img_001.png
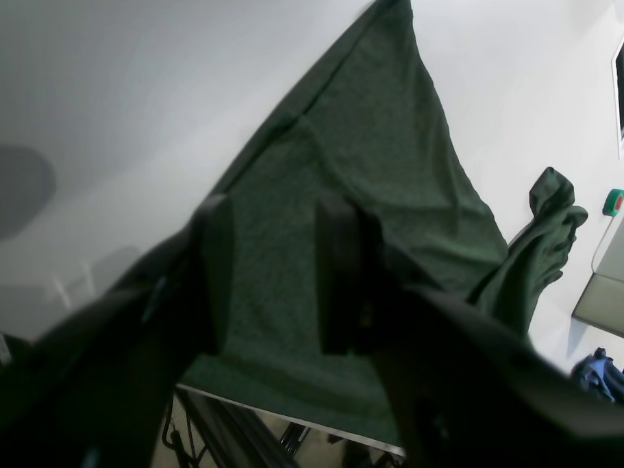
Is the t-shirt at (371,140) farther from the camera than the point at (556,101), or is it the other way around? The point at (556,101).
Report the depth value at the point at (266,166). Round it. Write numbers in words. Twenty-four centimetres.
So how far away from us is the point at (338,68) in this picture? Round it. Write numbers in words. Twenty-six centimetres.
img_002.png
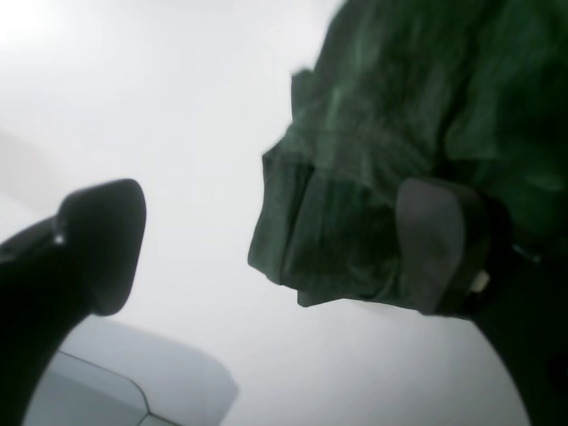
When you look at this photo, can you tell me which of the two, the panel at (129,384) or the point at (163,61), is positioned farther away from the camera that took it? The panel at (129,384).
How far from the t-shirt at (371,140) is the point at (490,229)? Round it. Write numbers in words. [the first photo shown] Twenty-two centimetres.
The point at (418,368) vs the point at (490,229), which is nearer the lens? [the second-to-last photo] The point at (418,368).
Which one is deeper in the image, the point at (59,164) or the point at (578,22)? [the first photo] The point at (578,22).
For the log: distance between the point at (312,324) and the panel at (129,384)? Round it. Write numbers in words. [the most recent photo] Thirty-five centimetres.
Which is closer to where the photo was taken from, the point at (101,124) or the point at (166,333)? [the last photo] The point at (101,124).
